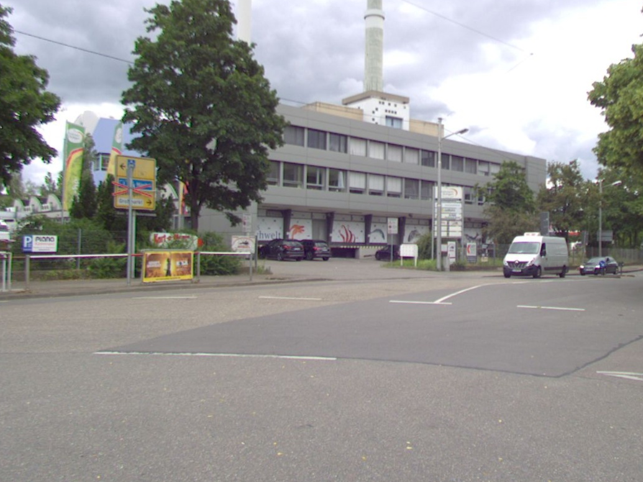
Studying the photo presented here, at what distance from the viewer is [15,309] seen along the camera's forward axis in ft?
43.4

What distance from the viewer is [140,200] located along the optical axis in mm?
22326

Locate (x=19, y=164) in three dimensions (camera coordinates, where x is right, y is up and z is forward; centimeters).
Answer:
(-1004, 254, 2219)

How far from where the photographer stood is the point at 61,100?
65.6ft

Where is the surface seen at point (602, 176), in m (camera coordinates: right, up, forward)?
(34.31, 7.67, 71.99)

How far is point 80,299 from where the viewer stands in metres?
16.0

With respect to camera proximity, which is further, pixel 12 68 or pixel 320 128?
pixel 320 128

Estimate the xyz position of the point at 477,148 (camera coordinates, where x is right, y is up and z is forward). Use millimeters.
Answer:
(17789, 10262, 68648)

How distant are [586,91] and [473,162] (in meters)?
42.5

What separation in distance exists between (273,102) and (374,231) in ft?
122

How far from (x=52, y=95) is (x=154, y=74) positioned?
18.9 feet

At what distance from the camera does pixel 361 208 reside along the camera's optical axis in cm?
5747

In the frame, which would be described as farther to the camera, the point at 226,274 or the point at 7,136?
the point at 226,274

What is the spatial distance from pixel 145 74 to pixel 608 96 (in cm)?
1972

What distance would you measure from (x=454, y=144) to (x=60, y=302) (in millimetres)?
56302

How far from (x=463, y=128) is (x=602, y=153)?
11930mm

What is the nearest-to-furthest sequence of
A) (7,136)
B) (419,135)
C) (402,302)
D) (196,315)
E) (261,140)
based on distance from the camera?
(196,315), (402,302), (7,136), (261,140), (419,135)

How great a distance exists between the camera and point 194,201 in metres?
27.1

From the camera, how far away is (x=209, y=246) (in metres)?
25.2

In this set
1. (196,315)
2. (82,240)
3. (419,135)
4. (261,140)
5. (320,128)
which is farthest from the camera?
(419,135)

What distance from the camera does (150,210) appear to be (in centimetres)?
2259

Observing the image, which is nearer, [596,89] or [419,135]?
[596,89]

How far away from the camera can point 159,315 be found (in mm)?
11655
